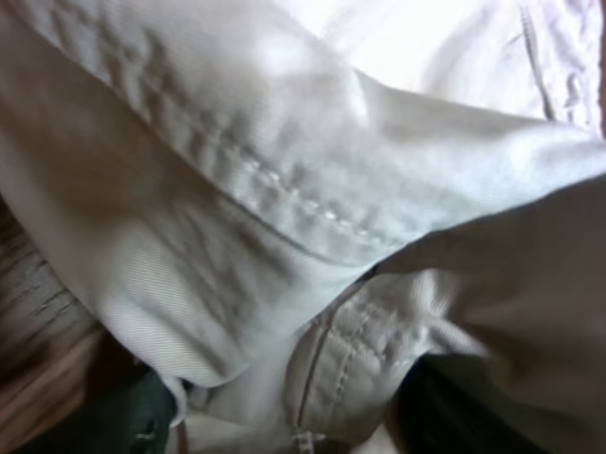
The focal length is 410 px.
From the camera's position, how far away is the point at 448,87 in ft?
0.504

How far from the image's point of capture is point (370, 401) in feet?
0.282

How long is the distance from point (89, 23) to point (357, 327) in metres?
0.072

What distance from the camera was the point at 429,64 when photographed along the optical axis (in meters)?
0.147

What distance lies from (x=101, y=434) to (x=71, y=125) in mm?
51

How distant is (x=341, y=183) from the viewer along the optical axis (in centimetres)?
6.0

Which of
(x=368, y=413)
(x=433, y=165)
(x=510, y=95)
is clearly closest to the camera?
(x=433, y=165)

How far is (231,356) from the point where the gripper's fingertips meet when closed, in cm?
2.3

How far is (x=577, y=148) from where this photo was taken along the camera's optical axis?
0.066 metres

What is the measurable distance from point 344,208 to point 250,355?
0.035 meters

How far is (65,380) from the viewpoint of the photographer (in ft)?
0.341

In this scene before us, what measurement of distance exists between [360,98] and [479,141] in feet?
0.062

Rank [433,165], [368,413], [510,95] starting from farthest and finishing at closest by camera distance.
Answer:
[510,95] → [368,413] → [433,165]

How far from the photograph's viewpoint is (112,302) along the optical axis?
7.5 centimetres

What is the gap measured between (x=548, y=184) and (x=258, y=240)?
0.153 ft

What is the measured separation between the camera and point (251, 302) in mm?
70

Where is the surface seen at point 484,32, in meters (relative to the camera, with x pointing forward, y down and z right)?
(0.167, -0.079, 0.073)

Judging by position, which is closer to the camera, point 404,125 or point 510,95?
point 404,125

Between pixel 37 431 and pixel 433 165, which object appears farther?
pixel 37 431

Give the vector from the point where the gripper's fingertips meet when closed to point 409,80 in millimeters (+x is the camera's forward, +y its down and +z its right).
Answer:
(46, -84, 40)

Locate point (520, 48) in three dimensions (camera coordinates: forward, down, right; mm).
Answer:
(197, -85, 104)

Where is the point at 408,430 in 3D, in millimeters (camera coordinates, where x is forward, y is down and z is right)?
(89, 44, 23)

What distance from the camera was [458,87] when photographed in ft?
0.517

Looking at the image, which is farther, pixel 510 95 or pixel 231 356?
pixel 510 95

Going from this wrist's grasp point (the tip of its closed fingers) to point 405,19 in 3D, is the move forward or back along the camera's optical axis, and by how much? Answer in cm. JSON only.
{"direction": "forward", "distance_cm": 4.0}

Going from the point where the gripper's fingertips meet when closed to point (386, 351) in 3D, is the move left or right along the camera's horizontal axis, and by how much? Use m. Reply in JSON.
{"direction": "right", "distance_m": 0.020}
